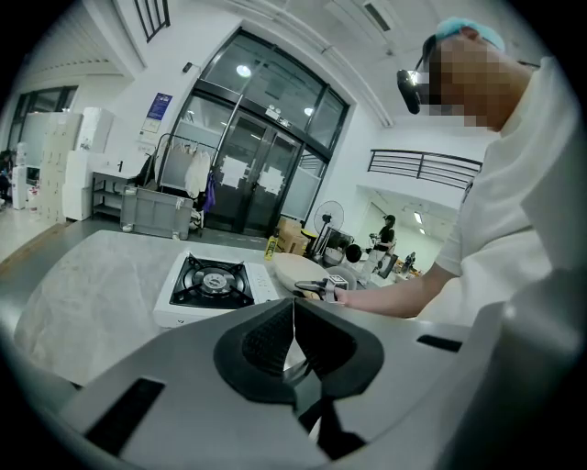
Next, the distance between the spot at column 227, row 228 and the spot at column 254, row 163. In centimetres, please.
142.0cm

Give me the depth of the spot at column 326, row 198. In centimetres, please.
339.7cm

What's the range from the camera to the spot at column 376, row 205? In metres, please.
4.558m

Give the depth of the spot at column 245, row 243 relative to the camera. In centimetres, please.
256.1cm

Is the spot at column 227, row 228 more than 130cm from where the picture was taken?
yes

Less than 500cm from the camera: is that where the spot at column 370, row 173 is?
yes

